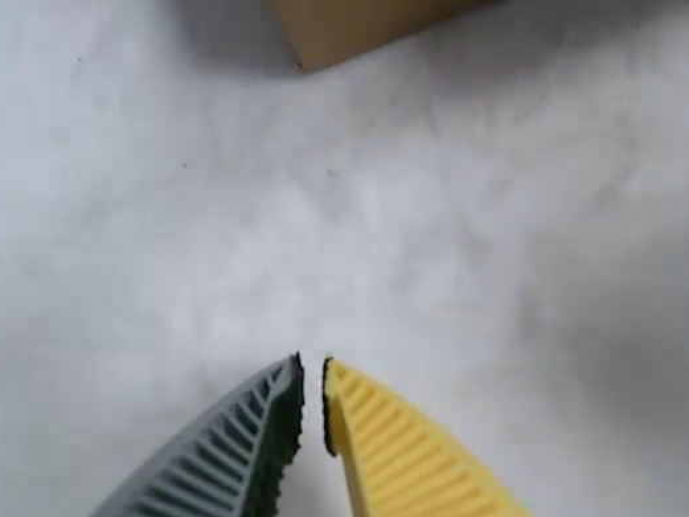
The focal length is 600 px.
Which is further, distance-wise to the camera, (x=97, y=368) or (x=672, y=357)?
(x=97, y=368)

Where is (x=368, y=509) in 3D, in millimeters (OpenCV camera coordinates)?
(4, 39, 91)

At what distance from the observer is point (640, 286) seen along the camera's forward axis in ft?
0.474

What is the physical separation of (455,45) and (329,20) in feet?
0.138

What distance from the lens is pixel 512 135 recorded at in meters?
0.162

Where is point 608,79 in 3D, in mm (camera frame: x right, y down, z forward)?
(70, -47, 161)

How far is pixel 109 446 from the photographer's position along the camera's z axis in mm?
161

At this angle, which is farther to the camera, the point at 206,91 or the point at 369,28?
the point at 206,91

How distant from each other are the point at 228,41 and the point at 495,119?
3.43 inches

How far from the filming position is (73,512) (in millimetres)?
158

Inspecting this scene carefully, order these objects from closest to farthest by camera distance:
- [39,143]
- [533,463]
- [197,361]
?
1. [533,463]
2. [197,361]
3. [39,143]

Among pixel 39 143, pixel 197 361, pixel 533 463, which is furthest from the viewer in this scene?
pixel 39 143

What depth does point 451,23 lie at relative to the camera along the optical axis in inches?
6.68

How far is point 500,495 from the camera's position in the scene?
0.090 metres

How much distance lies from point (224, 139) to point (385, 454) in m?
0.114

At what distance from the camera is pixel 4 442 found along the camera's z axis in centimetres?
16.7

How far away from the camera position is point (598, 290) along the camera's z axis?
0.146 metres

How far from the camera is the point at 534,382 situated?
143mm

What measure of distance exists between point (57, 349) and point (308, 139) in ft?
0.310

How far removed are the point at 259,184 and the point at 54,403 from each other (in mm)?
85

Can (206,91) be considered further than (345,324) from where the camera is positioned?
Yes

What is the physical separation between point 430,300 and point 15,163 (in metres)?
0.140

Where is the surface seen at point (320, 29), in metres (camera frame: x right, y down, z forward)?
(-0.006, -0.057, 0.151)
